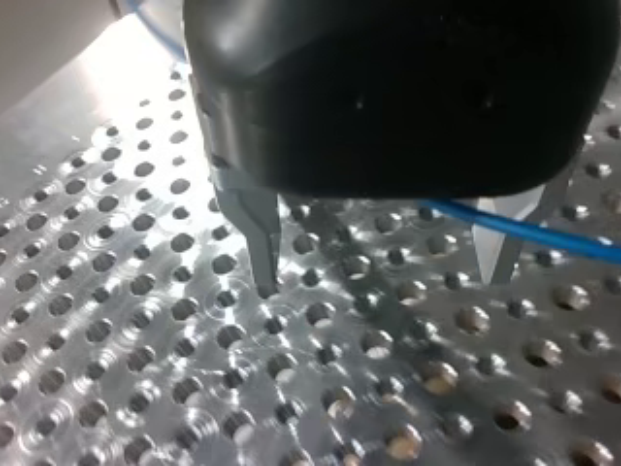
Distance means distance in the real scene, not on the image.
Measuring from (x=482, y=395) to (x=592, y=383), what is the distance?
2.8cm

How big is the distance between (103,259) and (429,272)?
0.114 meters

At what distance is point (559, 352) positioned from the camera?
0.514 feet

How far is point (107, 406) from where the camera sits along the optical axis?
175 millimetres

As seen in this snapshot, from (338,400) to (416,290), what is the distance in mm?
42

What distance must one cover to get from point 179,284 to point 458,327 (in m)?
0.092

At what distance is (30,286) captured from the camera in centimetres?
21.2

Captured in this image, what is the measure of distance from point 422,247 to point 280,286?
1.86 inches

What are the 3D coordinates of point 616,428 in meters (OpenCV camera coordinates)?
(0.075, 0.048, 0.141)

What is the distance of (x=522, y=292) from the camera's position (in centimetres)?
17.0

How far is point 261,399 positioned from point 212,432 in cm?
1.6

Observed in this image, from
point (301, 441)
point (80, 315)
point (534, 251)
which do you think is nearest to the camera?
point (301, 441)

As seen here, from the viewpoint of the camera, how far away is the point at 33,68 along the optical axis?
0.994 ft

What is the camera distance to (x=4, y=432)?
0.177m

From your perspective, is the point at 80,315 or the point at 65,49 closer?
the point at 80,315

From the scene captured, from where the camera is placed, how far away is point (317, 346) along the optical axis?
17.3cm

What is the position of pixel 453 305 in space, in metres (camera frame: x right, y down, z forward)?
(0.042, 0.021, 0.172)

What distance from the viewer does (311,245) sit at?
0.646 ft

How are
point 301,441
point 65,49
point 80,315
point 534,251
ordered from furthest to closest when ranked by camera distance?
point 65,49 → point 80,315 → point 534,251 → point 301,441

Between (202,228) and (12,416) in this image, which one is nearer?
(12,416)

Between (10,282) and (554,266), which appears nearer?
(554,266)

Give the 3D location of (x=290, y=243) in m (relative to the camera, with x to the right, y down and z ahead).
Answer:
(-0.007, 0.004, 0.199)

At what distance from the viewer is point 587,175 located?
0.630 ft
